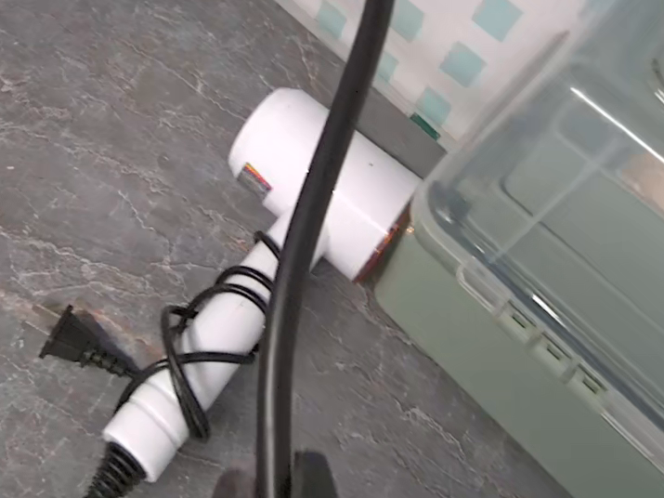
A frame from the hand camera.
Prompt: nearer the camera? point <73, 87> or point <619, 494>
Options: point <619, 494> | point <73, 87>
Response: point <619, 494>

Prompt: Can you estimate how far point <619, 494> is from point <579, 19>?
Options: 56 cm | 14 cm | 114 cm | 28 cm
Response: 28 cm

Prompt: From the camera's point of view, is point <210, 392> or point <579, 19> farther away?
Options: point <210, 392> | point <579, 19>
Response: point <579, 19>

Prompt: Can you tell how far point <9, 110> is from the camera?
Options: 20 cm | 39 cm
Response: 39 cm

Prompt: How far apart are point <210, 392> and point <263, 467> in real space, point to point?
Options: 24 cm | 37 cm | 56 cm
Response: 24 cm

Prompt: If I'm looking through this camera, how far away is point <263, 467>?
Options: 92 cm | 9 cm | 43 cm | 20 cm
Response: 9 cm

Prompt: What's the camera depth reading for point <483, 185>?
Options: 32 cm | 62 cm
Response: 32 cm

